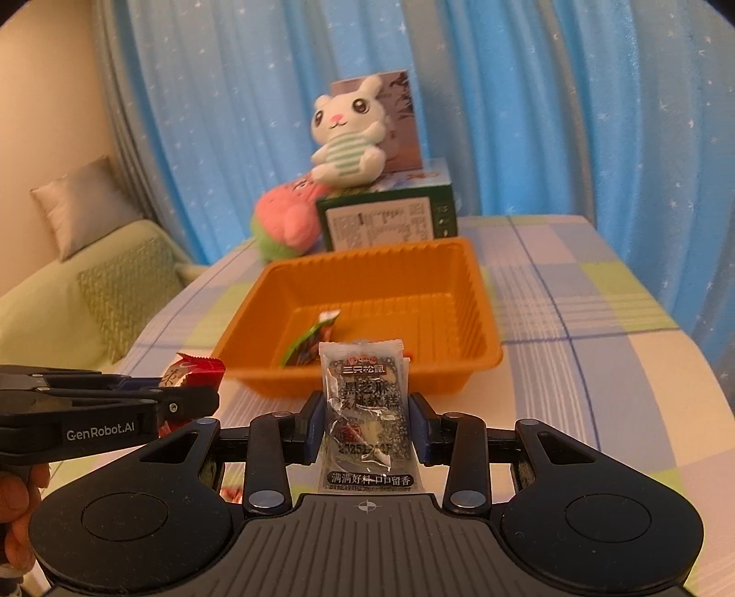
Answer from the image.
Looking at this photo, what's the depth of the spot at pixel column 296, row 437?
A: 9 centimeters
B: 20 centimeters
C: 4 centimeters
A
What depth would a depth sensor at the camera report for the spot at pixel column 258, row 378?
A: 55 centimeters
B: 29 centimeters
B
Which one is more in the foreground, the spot at pixel column 609, row 413 or the spot at pixel column 92, row 312?
A: the spot at pixel column 609, row 413
B: the spot at pixel column 92, row 312
A
Compute the norm of the vector from the spot at pixel column 258, row 378 to the spot at pixel column 609, row 413.
A: 32 centimeters
B: 66 centimeters
C: 138 centimeters
A
How far back from the lens is the spot at pixel column 390, row 126?
A: 52 centimeters
B: 28 centimeters
C: 97 centimeters
A
Estimate depth: the spot at pixel column 100, row 193.
A: 429 centimeters
B: 846 centimeters
C: 217 centimeters
D: 110 centimeters
D
Can you estimate how far the spot at pixel column 182, row 283 is from the spot at pixel column 390, row 126?
A: 64 centimeters
B: 111 centimeters
C: 37 centimeters
D: 191 centimeters
B
